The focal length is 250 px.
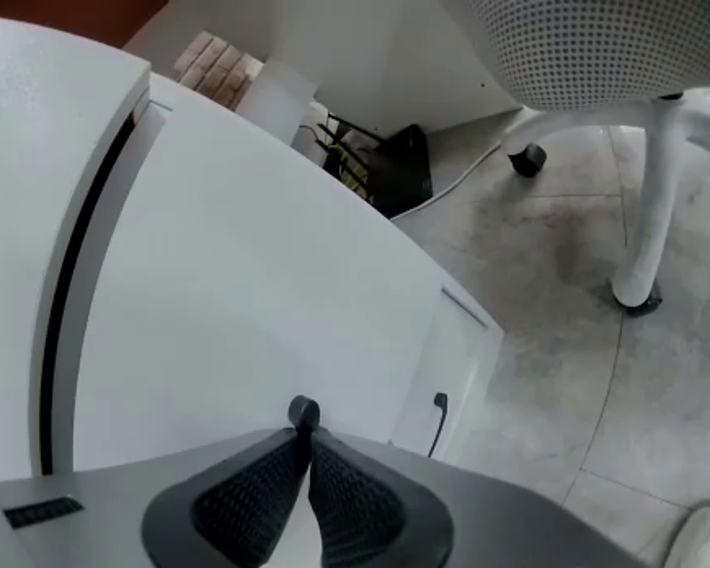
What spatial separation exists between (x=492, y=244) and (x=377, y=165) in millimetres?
409

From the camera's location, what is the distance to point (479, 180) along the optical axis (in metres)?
0.486

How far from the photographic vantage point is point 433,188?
1.849ft

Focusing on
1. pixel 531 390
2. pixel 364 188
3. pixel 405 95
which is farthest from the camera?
pixel 364 188

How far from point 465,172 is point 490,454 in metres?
0.526

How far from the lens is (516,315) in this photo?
1.185 ft

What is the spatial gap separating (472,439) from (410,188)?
518mm

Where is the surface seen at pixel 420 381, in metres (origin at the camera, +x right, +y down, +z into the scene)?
(0.061, 0.086, 0.214)

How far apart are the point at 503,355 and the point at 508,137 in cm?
35.6

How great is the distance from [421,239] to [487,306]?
0.207m

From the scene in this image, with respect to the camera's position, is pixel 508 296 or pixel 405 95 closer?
pixel 508 296

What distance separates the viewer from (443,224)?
0.515 metres

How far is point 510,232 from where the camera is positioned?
0.411 metres

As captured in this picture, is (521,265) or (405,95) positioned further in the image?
(405,95)

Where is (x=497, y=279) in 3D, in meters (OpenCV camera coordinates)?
(0.238, -0.010, 0.402)

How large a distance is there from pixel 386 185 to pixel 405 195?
8.1 cm

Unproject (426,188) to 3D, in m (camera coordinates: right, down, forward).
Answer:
(0.166, -0.217, 0.557)

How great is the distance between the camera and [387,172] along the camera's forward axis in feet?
2.121

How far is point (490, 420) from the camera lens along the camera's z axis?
0.325 metres

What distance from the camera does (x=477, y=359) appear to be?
301 millimetres

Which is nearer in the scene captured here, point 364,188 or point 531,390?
point 531,390

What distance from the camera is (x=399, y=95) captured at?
54.0 centimetres

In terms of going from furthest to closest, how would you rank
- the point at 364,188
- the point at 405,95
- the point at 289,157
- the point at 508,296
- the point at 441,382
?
the point at 364,188 → the point at 405,95 → the point at 508,296 → the point at 441,382 → the point at 289,157
